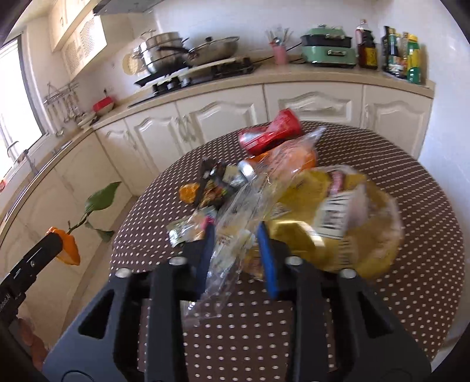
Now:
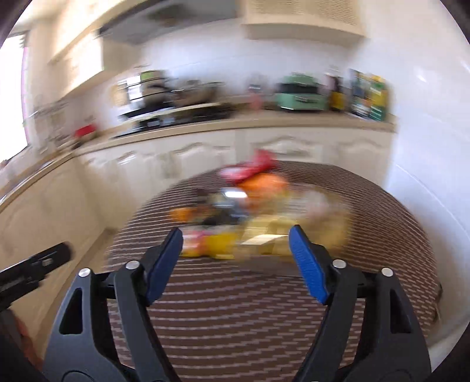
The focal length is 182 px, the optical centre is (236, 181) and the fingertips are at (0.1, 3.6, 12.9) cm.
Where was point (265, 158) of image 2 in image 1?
[288, 121]
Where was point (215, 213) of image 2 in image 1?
[226, 193]
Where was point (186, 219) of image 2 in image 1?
[195, 198]
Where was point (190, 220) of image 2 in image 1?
[198, 200]
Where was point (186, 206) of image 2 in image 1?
[196, 182]
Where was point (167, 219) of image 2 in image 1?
[176, 198]
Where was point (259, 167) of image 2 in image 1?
[281, 132]
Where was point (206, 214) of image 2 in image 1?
[216, 194]
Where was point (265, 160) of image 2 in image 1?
[288, 123]
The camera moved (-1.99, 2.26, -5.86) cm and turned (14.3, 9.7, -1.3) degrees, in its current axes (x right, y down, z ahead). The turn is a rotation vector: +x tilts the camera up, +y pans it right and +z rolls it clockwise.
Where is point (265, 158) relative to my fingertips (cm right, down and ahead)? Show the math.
Same point in image 1: (288, 121)
Lens distortion: too large to triangulate
Depth by eye ~ 34.3 cm
Right of the camera ~ 5.7 cm
Down from the camera ~ -4.3 cm
Offset = (right, down, depth) - fingertips = (5.7, -4.3, 34.3) - (0.1, 3.6, 12.9) = (5.6, -7.9, 21.4) cm
Between the fingers? no
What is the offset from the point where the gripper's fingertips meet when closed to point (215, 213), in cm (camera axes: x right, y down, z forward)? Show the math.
Same point in image 1: (226, 193)
Lens distortion: small
Corrected for the turn = (226, 193) rotated by (-14.3, -9.7, 1.3) degrees = (192, 241)
Disparity in y = 241 - 213 = 28 px
Pixels from centre = 241 - 181 = 60 px
Depth = (focal length * move down - pixels from centre * move ahead) / disparity = (182 * 2.26 - 60 * (-5.86)) / 28 = (411.32 - (-351.6)) / 28 = 762.92 / 28 = 27.2 cm
Right of the camera = (x - centre x) * depth / focal length = (215 - 236) * 27.2 / 182 = -3.1 cm
Down from the camera = (y - centre y) * depth / focal length = (213 - 181) * 27.2 / 182 = 4.8 cm
Offset = (right, down, depth) - fingertips = (-3.1, 4.8, 27.2) - (0.1, 3.6, 12.9) = (-3.2, 1.2, 14.3) cm
Between the fingers? no
